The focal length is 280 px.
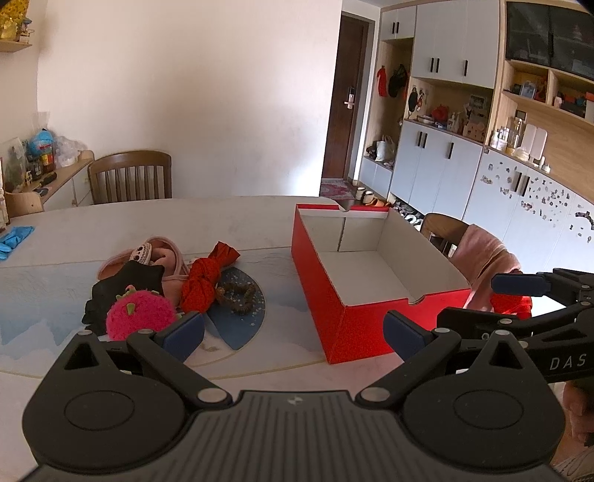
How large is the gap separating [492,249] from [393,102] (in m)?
2.798

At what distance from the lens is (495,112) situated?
4.790ft

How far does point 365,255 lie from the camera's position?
1.935 feet

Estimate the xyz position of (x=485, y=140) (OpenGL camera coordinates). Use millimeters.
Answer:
(1430, 798, -1608)

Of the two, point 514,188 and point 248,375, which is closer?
point 248,375

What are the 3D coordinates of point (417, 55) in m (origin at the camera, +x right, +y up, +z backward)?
(1.174, 1.819, -1.989)

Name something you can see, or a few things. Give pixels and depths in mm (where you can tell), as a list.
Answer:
- brown scrunchie (238, 296): 445 mm
- pale table (222, 218): 676 mm
- black cloth (122, 284)
- knotted red cloth (206, 277): 420 mm
- empty red box (335, 296): 310 mm
- pink fuzzy strawberry toy (139, 313): 281 mm

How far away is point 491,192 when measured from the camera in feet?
5.294

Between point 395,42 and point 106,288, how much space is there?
130.60 inches

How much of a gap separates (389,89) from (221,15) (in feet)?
7.784

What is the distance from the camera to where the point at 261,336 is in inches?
14.99

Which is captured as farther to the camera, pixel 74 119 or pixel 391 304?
pixel 74 119

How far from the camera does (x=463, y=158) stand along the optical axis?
180.5 centimetres

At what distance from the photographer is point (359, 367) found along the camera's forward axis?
0.345m

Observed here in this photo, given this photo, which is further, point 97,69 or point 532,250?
point 532,250

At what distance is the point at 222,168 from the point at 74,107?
0.916 metres

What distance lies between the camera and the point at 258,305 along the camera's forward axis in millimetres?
434

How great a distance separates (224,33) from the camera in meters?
1.029
